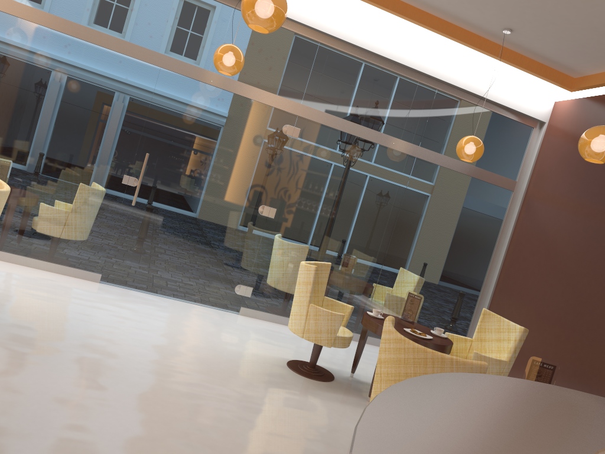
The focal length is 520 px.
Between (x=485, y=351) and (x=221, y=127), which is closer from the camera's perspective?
(x=485, y=351)

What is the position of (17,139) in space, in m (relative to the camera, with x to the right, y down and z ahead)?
(-2.99, -0.92, 5.50)

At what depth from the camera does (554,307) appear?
6092mm

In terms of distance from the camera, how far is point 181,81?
5855mm

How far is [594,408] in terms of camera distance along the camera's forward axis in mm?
1989

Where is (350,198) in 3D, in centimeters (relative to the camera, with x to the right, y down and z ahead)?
(59, -35, 655)

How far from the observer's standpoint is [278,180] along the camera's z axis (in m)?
6.28

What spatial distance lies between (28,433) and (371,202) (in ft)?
15.6

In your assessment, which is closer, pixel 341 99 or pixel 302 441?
pixel 302 441

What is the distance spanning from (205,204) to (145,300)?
127cm

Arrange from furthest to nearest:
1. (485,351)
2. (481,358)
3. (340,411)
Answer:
(485,351) → (481,358) → (340,411)

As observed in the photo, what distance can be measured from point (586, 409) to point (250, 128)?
4.87 m

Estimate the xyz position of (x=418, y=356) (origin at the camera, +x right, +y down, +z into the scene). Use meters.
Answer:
(0.61, 0.68, 2.75)

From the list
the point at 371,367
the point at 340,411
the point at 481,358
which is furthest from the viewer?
the point at 371,367

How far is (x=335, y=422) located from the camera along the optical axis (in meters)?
3.97

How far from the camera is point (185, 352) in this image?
451cm

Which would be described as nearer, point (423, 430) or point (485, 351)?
point (423, 430)

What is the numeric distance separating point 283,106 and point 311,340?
113 inches

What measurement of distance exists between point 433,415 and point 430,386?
263 millimetres

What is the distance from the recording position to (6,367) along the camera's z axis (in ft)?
10.8

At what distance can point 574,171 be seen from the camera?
6375 mm

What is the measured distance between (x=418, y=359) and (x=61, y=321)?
3063 mm

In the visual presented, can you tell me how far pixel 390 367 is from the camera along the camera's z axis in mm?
2893
